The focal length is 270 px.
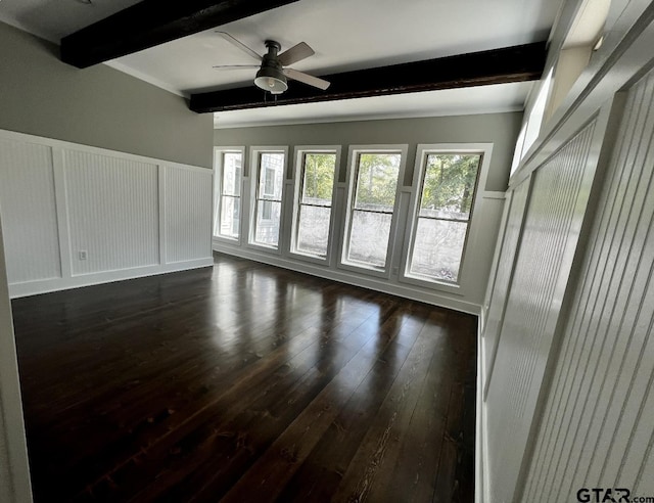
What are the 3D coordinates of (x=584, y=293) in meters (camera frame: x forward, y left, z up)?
(0.63, -0.59, -0.10)

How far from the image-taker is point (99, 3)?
2.29m

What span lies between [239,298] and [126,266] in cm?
181

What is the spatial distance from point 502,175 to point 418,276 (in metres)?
1.74

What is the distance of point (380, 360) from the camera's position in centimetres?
246

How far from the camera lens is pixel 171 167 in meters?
4.22

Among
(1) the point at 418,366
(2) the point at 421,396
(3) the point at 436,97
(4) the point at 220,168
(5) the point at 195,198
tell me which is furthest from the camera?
(4) the point at 220,168

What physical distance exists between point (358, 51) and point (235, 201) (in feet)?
14.3

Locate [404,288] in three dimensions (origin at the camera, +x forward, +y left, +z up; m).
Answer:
(4.24, -1.20, -0.58)

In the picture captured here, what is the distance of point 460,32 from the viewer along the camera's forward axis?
2.18 meters

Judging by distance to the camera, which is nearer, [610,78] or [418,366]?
[610,78]

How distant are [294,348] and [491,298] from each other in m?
2.06

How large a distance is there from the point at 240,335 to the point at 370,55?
3.00 meters

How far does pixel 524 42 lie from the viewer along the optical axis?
221 centimetres

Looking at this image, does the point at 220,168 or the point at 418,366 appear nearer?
the point at 418,366

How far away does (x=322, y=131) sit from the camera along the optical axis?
15.6 ft

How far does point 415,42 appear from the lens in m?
2.37

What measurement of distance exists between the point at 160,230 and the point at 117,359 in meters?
2.61

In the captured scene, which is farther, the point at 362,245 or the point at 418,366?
the point at 362,245

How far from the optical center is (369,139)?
434 centimetres

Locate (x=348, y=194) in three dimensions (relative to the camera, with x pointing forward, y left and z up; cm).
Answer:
(463, -37, 96)

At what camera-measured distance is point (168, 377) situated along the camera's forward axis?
1.99 metres

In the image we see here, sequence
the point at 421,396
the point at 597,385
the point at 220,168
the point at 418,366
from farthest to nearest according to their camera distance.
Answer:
the point at 220,168, the point at 418,366, the point at 421,396, the point at 597,385
